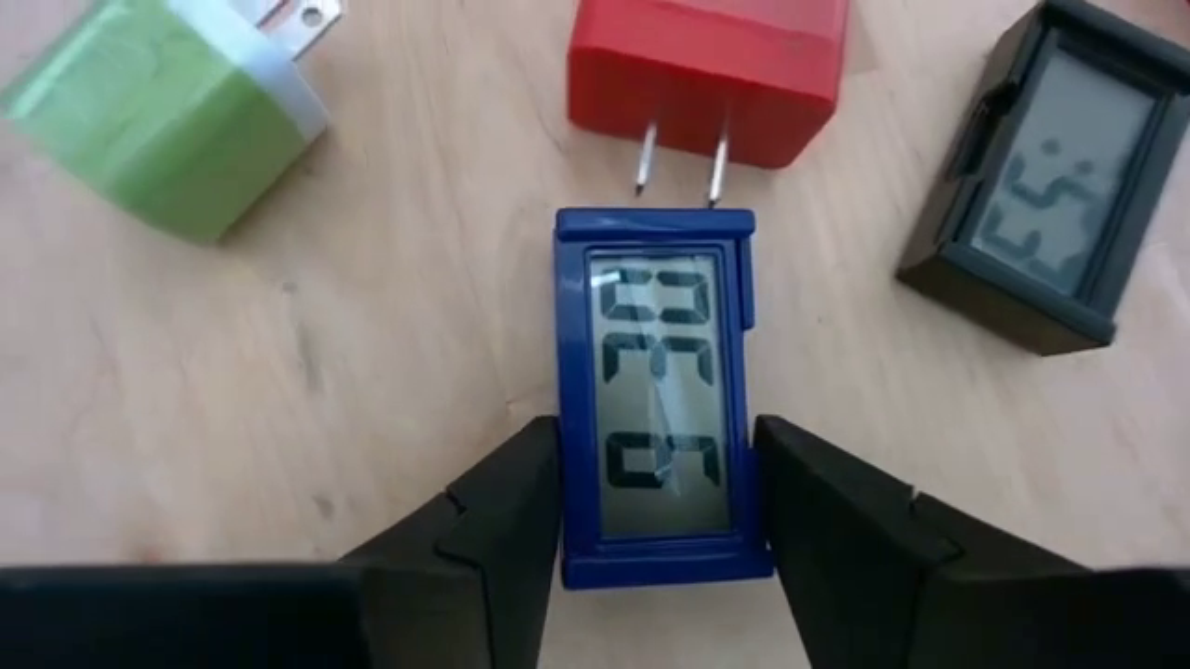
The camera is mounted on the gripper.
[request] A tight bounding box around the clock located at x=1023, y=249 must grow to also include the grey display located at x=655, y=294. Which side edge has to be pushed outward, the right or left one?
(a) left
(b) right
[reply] a
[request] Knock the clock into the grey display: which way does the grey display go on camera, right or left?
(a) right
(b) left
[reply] b
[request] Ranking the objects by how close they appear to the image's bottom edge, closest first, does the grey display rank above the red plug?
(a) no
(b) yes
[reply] b
